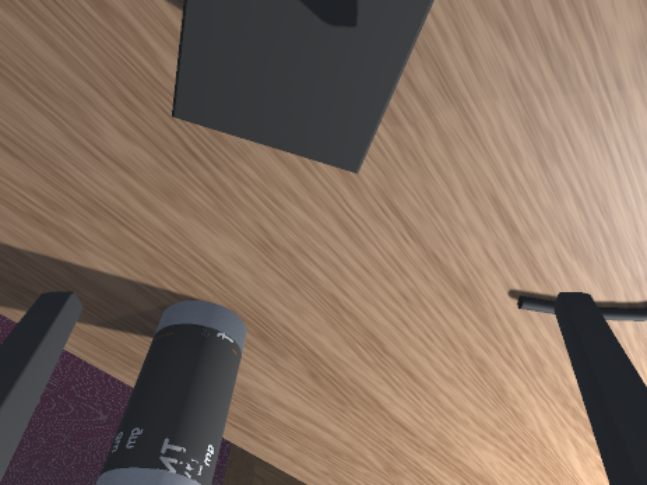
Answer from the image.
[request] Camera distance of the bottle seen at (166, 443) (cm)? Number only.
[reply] 22.3
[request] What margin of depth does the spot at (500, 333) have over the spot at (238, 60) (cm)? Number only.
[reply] 15.2
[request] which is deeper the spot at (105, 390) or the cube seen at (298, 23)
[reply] spot at (105, 390)
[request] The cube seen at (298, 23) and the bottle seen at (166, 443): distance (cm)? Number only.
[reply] 18.2
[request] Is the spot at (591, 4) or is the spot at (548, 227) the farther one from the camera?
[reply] spot at (548, 227)
